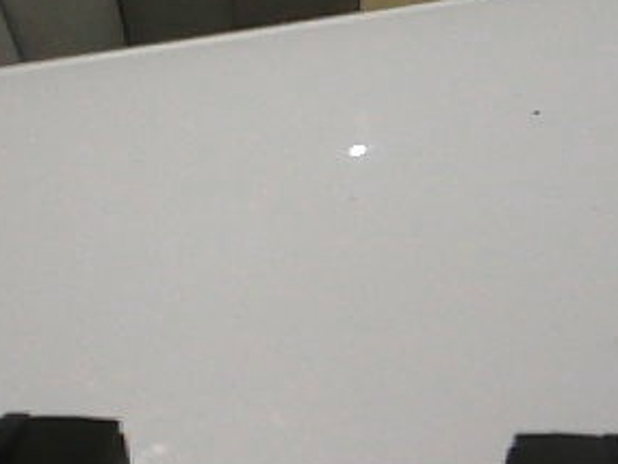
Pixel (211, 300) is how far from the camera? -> About 26.5in
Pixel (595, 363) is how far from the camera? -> About 23.9in
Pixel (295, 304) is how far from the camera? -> About 26.2in
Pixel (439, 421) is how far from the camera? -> About 23.1in
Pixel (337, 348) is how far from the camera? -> About 24.9in
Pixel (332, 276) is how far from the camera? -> About 26.8in
